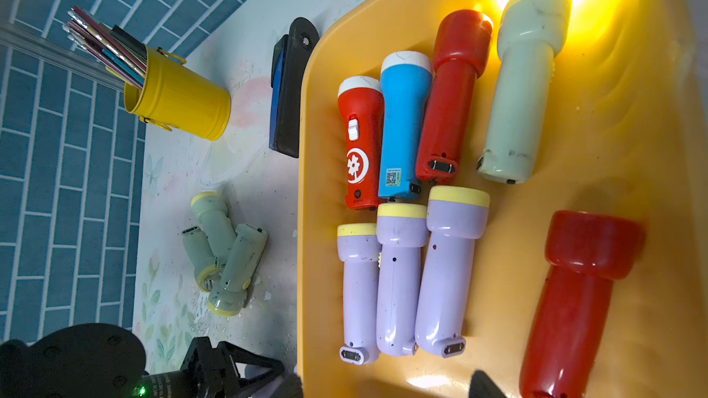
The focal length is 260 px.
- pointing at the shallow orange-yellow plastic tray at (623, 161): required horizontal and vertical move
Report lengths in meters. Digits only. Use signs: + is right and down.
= +0.163, -0.049
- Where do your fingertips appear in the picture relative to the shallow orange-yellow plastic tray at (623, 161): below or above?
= below
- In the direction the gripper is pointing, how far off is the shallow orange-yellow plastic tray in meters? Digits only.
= 0.117
